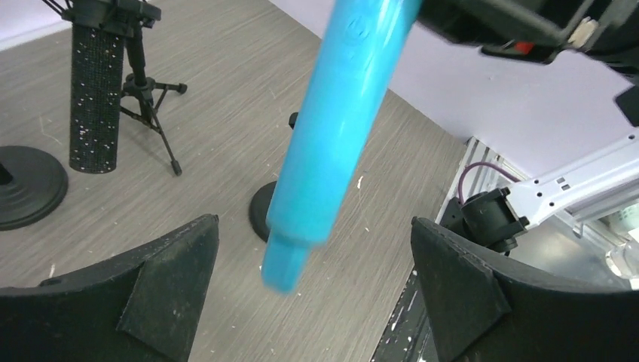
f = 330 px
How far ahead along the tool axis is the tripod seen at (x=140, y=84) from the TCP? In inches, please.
Approx. 11.3 inches.

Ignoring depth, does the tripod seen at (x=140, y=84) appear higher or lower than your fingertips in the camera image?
Higher.

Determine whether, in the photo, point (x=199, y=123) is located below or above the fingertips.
Above.

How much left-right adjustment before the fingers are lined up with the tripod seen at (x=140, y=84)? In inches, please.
9.1 inches left.

